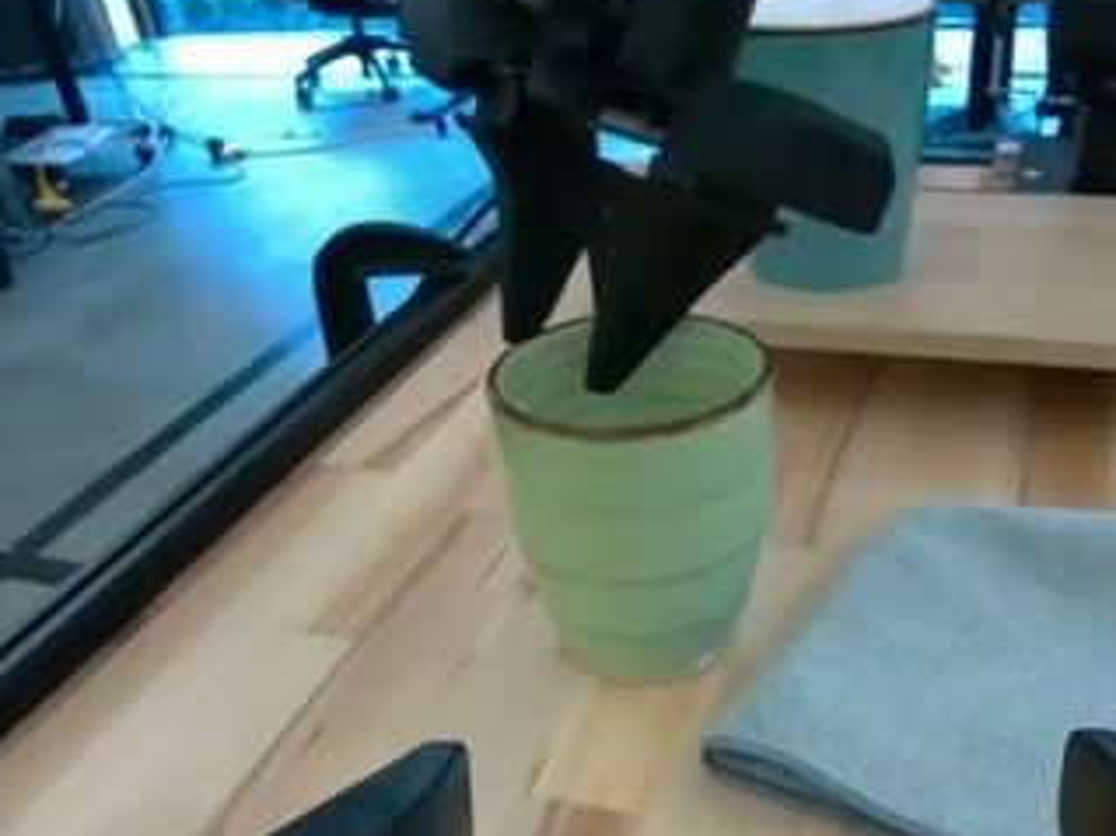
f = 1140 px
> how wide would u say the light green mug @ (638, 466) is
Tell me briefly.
About 8.0 centimeters, judging by the image.
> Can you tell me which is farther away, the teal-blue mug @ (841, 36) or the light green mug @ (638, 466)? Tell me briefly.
The teal-blue mug is more distant.
